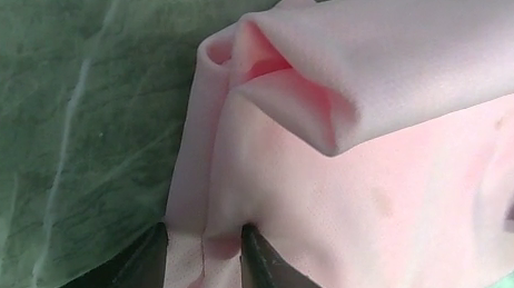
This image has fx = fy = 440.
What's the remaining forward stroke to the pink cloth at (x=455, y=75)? about 0.018 meters
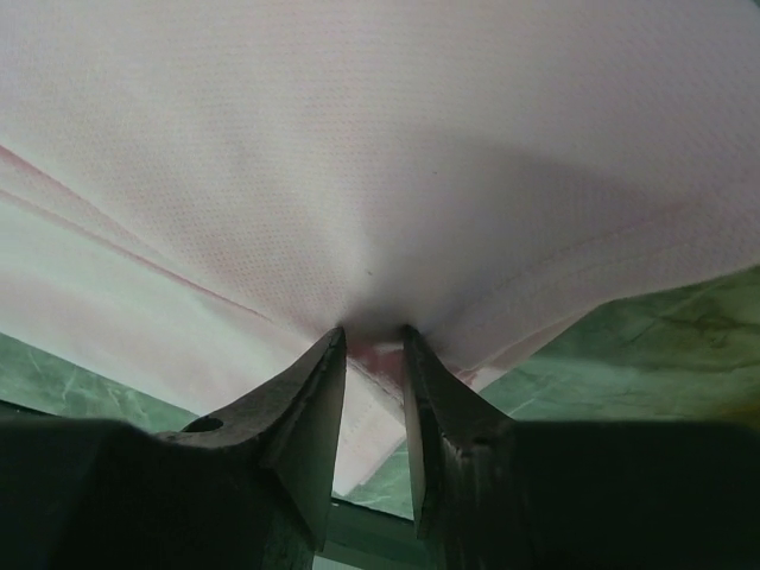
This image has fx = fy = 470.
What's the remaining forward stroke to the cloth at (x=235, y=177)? about 0.023 meters
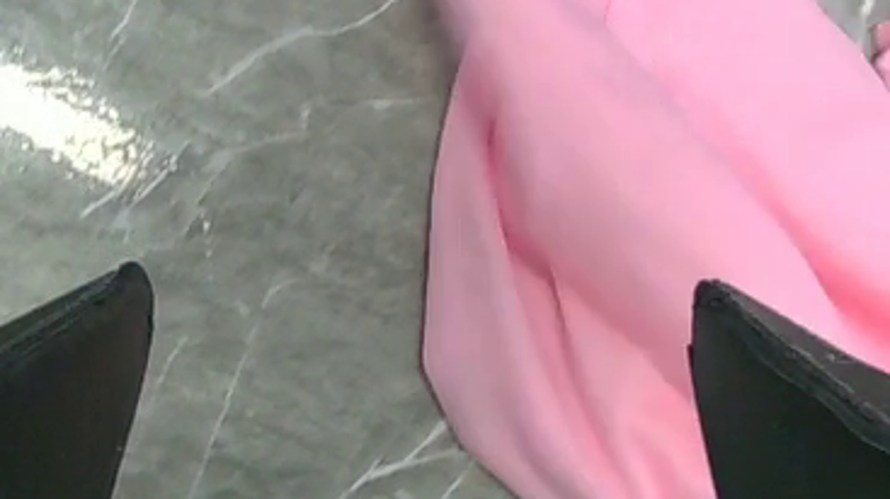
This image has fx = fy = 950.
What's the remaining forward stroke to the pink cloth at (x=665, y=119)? about 0.145 meters
